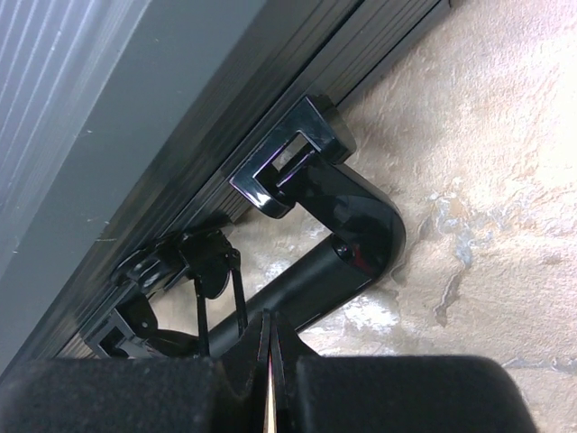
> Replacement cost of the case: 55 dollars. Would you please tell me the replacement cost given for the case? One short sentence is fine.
The replacement cost of the case is 55 dollars.
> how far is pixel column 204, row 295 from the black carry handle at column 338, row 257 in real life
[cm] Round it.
6 cm.
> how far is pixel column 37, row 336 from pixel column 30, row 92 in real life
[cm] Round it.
9 cm.
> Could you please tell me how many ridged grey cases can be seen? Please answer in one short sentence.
There is one ridged grey case.
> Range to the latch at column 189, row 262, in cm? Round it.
14 cm.
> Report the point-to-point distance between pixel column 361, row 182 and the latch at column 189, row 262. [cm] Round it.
7 cm.
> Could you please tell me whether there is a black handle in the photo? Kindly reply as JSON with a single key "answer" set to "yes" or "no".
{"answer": "yes"}
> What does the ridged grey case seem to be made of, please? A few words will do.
Metal, probably aluminium
